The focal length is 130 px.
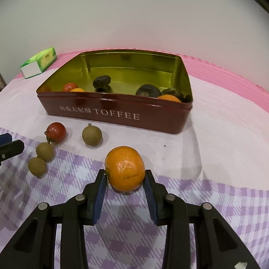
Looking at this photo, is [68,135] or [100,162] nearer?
[100,162]

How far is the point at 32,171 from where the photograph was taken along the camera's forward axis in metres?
0.112

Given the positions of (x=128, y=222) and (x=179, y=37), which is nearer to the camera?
(x=128, y=222)

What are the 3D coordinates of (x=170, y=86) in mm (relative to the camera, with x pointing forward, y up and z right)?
(230, 94, 73)

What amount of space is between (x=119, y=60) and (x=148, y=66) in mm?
70

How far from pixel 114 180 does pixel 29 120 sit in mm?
213

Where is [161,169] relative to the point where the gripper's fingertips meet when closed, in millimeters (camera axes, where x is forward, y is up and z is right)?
(8, 5, 39)

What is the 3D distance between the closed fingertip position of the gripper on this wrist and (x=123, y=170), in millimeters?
31

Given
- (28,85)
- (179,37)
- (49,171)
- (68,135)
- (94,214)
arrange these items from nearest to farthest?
1. (94,214)
2. (49,171)
3. (68,135)
4. (28,85)
5. (179,37)

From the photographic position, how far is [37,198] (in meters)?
0.107

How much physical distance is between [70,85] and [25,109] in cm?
13.7

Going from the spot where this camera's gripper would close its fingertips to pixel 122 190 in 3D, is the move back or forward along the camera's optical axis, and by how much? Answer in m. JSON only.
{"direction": "back", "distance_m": 0.023}

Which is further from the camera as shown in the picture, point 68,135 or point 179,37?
point 179,37

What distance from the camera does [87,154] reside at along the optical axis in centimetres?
14.6

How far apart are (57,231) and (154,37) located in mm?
513

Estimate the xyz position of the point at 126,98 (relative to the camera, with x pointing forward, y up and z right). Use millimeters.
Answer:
(134, 39, -8)

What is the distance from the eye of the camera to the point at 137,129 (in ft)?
0.551

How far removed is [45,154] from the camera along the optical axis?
125 millimetres

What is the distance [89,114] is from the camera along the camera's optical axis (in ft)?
0.553

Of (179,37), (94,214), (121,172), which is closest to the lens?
(94,214)

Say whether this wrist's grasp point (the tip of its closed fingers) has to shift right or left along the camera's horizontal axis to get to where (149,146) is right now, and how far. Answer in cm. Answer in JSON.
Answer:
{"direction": "right", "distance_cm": 2.7}

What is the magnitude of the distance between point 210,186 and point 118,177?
0.102 m

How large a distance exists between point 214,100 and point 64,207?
27.9cm

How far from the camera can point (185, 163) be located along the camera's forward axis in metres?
0.138

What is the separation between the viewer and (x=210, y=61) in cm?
32.8

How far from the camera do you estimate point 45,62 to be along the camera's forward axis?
316mm

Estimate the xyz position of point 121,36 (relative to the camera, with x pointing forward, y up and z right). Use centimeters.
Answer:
(34.4, 34.3, -3.6)
